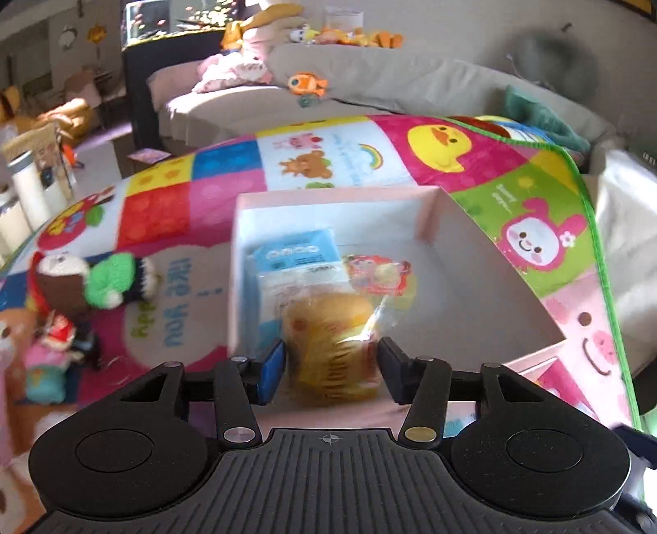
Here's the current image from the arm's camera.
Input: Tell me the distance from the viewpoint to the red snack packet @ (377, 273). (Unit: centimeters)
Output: 24.8 cm.
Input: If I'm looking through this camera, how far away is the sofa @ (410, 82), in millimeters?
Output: 999 mm.
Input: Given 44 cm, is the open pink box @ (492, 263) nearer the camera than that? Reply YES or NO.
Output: YES.
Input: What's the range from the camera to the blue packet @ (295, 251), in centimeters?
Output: 23.8 cm.
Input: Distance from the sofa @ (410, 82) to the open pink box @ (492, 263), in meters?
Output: 1.076 m.
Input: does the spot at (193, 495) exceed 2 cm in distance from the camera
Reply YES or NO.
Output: YES.
